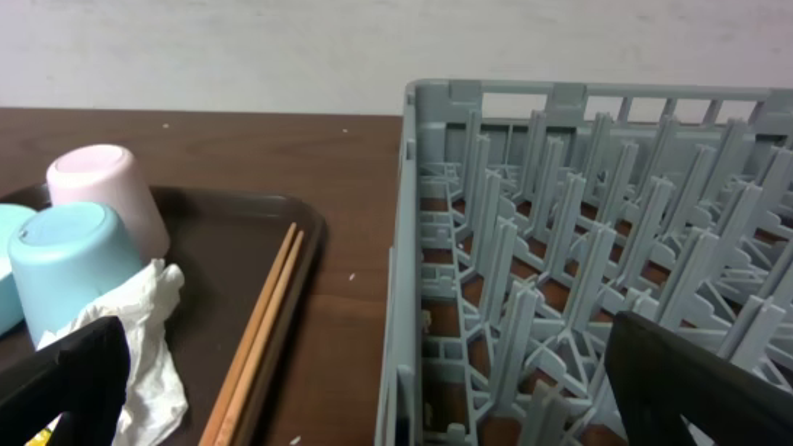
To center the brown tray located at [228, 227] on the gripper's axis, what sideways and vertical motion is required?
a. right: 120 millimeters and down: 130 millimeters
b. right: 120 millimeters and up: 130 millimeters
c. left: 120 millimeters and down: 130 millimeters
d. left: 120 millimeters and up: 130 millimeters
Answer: c. left: 120 millimeters and down: 130 millimeters
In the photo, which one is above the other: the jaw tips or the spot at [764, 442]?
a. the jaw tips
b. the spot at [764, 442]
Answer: a. the jaw tips
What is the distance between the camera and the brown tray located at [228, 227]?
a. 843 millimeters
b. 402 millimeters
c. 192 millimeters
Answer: b. 402 millimeters
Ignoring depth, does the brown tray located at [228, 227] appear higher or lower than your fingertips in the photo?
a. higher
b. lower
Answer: a. higher
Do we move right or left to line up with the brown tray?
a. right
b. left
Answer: b. left
